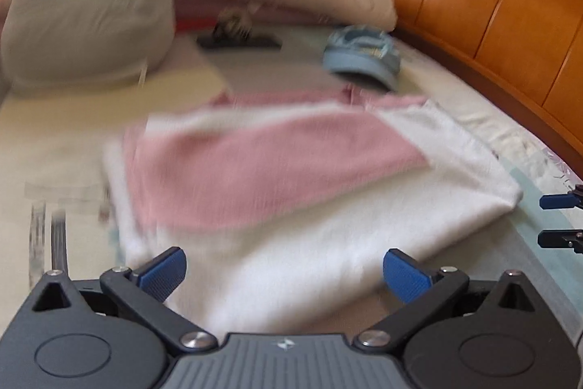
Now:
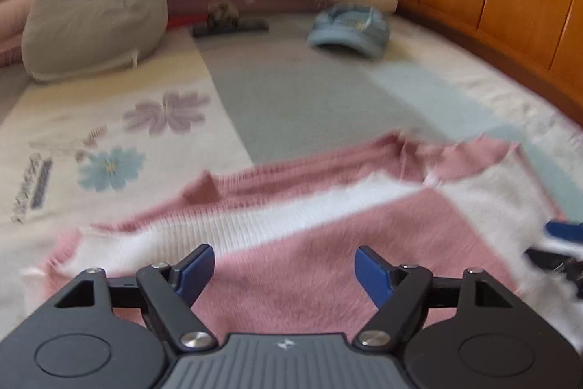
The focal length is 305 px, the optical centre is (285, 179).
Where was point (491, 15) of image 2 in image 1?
[489, 47]
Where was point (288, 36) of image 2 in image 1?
[303, 56]
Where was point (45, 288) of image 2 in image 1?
out of view
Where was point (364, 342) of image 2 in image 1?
on the gripper
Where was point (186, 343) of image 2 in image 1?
on the gripper
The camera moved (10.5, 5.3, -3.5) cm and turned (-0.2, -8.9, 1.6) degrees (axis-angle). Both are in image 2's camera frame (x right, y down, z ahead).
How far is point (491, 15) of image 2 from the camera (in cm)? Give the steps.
Same point in image 1: (489, 47)
Lens distortion: too large to triangulate
Estimated depth ≈ 60.6 cm
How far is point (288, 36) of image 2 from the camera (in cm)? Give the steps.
Same point in image 1: (303, 56)
Lens distortion: too large to triangulate
Estimated depth ≈ 57.5 cm
